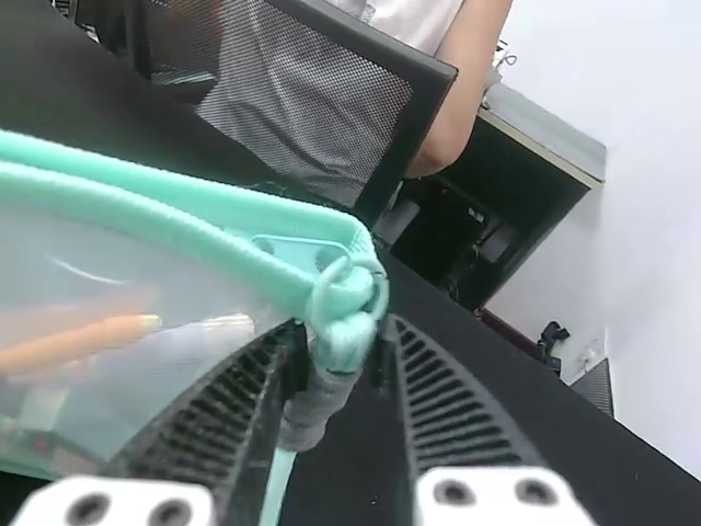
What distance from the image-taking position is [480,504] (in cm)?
7.3

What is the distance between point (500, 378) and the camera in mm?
453

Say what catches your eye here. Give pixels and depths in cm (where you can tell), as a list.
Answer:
- orange pen [78,343]: 14.5 cm
- knotted zip pull cord [345,286]
- mesh chair [296,99]
- pouch [133,275]: 13.6 cm

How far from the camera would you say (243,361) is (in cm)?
11.4

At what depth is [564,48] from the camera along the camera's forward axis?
1.461m

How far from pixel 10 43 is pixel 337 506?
51.8 centimetres

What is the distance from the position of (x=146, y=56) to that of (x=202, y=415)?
65.1cm

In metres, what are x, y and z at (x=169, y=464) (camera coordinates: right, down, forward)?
(-0.032, 0.034, 0.084)

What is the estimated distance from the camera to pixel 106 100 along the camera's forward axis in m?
0.480

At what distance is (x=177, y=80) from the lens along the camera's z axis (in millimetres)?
631

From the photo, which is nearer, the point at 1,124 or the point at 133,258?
the point at 133,258

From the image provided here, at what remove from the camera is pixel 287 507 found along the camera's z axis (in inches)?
10.98

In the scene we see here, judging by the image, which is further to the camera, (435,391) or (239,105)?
(239,105)

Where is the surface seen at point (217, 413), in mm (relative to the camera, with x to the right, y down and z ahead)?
(-28, 29, 97)

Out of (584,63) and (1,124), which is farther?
(584,63)

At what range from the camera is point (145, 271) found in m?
0.135

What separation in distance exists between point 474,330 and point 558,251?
4.207 ft

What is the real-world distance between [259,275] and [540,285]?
1.702 meters
